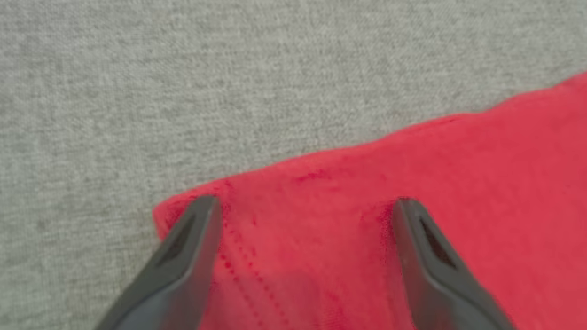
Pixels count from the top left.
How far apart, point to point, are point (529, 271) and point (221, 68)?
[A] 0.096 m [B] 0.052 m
[A] 0.096 m
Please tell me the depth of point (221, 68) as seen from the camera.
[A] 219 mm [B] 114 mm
[B] 114 mm
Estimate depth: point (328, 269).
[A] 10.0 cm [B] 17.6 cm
[A] 10.0 cm
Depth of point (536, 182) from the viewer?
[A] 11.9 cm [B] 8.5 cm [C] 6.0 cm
[A] 11.9 cm
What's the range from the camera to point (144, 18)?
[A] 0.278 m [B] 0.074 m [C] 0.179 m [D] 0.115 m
[D] 0.115 m
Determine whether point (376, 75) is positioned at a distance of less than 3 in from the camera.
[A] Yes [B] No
[B] No
